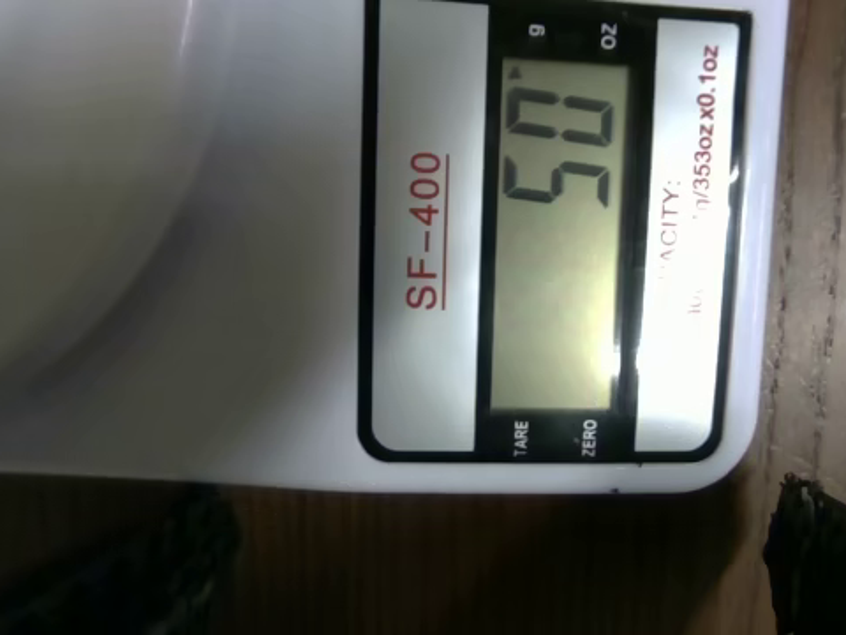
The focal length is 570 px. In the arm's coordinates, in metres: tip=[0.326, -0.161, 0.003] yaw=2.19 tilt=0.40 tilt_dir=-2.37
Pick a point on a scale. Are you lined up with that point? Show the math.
Scale: at (203, 369)
Going straight down, the gripper lands at: (502, 500)
Gap right in the image ≈ -0.045 m
Gap up in the image ≈ 0.026 m
Image right, in the arm's axes = (cos(yaw), sin(yaw)) = (cos(2.19), sin(2.19)) = (-0.580, 0.814)
Image up, in the arm's axes = (-sin(yaw), cos(yaw)) = (-0.814, -0.580)
Move = gap right × image right + gap up × image up = -0.045 × (-0.580, 0.814) + 0.026 × (-0.814, -0.580) = (0.005, -0.052) m
Target = tip + move = (0.326, -0.161) + (0.005, -0.052) = (0.331, -0.213) m
Length of the move = √(0.005² + (-0.052)²) = 0.052 m
Lined up (within 0.02 m)? 0.052 ≥ 0.02, so no
